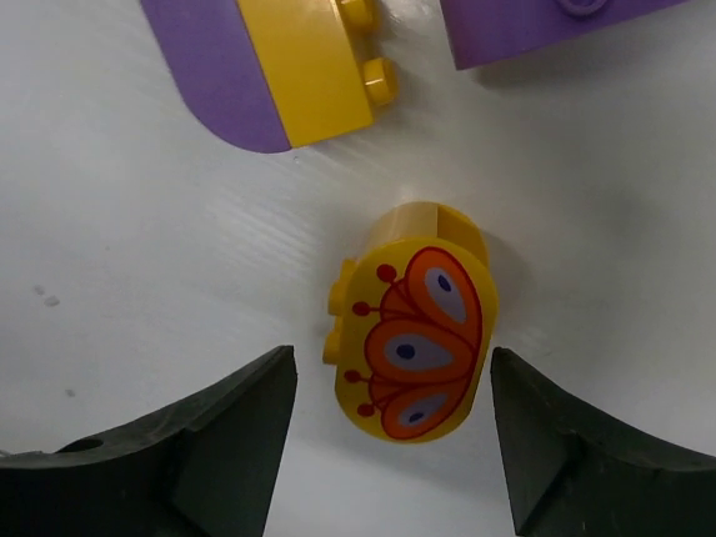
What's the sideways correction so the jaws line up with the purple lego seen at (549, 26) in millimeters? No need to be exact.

right 31

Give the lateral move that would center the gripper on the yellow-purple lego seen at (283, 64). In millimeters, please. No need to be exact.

left 20

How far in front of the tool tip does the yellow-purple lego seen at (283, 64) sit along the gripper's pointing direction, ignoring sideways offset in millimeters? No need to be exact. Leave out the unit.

17

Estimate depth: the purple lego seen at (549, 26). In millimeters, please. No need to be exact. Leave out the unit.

87

